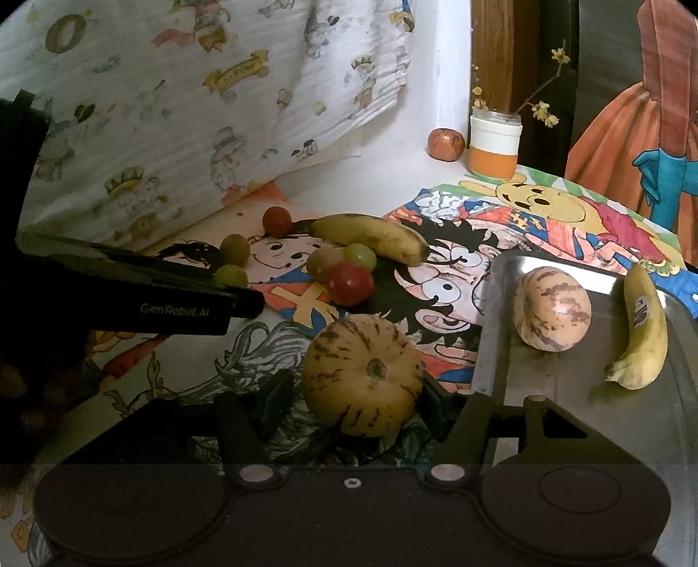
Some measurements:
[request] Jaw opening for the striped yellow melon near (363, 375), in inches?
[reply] 1.8in
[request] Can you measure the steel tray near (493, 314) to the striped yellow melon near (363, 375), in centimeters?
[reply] 12.1cm
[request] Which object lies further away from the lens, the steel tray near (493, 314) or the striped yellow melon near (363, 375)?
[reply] the steel tray
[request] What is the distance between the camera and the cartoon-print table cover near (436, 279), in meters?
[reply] 0.247m
